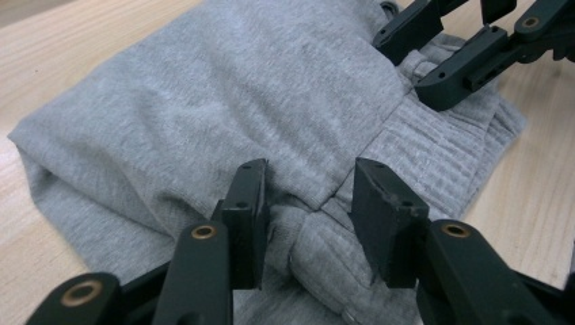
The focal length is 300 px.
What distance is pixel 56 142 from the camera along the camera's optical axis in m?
0.116

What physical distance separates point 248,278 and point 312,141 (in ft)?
0.176

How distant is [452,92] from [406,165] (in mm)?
47

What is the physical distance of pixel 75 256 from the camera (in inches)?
4.12

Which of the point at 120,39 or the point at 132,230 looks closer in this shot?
the point at 132,230

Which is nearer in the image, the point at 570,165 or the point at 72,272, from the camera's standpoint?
the point at 72,272

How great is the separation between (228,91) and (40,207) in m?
0.091

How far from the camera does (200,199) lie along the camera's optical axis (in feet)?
0.314

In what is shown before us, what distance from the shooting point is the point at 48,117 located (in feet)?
0.404

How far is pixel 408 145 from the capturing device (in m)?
0.113

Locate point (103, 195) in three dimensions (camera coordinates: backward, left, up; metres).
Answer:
(-0.107, 0.067, -0.012)

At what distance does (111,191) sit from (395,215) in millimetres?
97

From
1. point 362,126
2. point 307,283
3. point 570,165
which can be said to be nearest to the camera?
point 307,283

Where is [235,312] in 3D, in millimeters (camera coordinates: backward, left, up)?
(-109, 19, -56)

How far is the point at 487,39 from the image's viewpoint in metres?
0.123

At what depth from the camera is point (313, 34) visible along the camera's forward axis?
0.472 feet

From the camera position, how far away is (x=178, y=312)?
46 mm

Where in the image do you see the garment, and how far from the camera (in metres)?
[435,163], 0.109 metres
